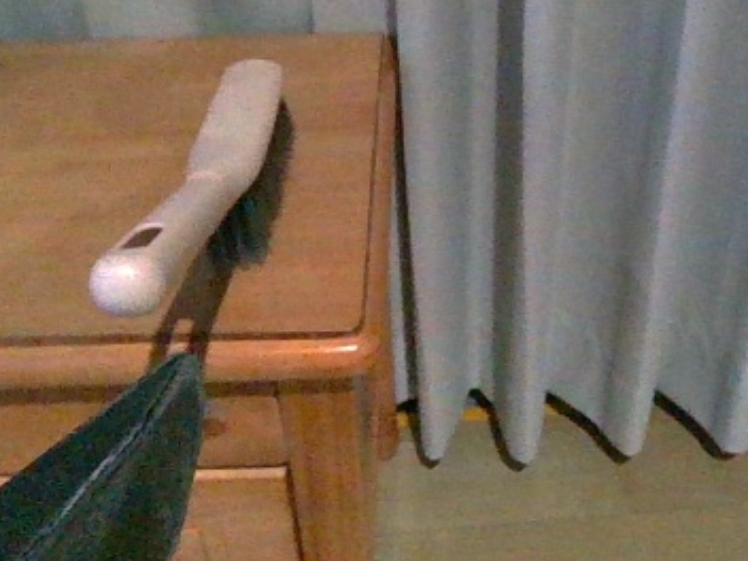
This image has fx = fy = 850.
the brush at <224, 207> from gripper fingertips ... 0.307 m.
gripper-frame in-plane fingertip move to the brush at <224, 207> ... 0.121 m to the left / 0.126 m down.
